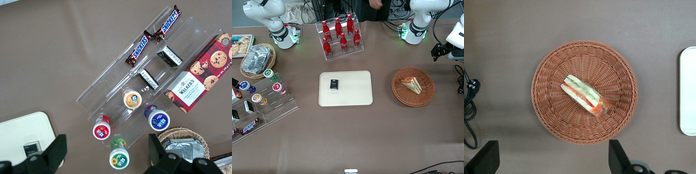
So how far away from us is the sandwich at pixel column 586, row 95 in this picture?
47.1 cm

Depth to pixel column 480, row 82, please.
59.0 cm

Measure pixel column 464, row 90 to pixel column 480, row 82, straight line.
6.0 cm

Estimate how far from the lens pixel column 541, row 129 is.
60.3 cm

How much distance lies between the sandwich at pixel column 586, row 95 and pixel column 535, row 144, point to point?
26.9 cm

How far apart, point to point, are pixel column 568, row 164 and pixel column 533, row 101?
24.7 cm

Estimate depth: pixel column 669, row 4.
52.8 cm

